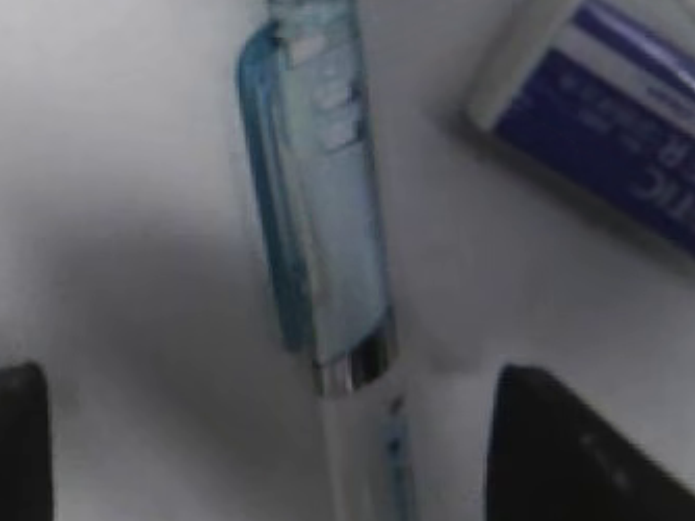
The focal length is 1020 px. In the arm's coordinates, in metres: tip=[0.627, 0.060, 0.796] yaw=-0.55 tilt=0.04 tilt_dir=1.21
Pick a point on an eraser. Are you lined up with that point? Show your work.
Eraser: pixel (671, 142)
Spot straight below the gripper: (265, 345)
Offset right in the image: about 0.049 m
Offset up in the image: about 0.031 m
Image right, in the arm's axes = (cos(yaw), sin(yaw)) = (cos(-0.55), sin(-0.55)) = (0.853, -0.523)
Image up, in the arm's axes = (-sin(yaw), cos(yaw)) = (0.523, 0.853)
Move = offset right * image right + offset up * image up = 0.049 * (0.853, -0.523) + 0.031 * (0.523, 0.853) = (0.058, 0.001) m
Target = tip + move = (0.627, 0.060) + (0.058, 0.001) = (0.685, 0.061) m
Distance to move = sqrt(0.058^2 + 0.001^2) = 0.058 m
Lined up (within 0.02 m)? 0.058 >= 0.02, so no
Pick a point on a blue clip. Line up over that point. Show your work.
Blue clip: pixel (269, 167)
Spot straight below the gripper: (265, 345)
Offset right in the image: about 0.000 m
Offset up in the image: about 0.027 m
Image right, in the arm's axes = (cos(yaw), sin(yaw)) = (cos(-0.55), sin(-0.55)) = (0.853, -0.523)
Image up, in the arm's axes = (-sin(yaw), cos(yaw)) = (0.523, 0.853)
Move = offset right * image right + offset up * image up = 0.000 * (0.853, -0.523) + 0.027 * (0.523, 0.853) = (0.014, 0.023) m
Target = tip + move = (0.627, 0.060) + (0.014, 0.023) = (0.641, 0.083) m
Distance to move = sqrt(0.014^2 + 0.023^2) = 0.027 m
Already lined up (within 0.02 m)? 0.027 >= 0.02, so no
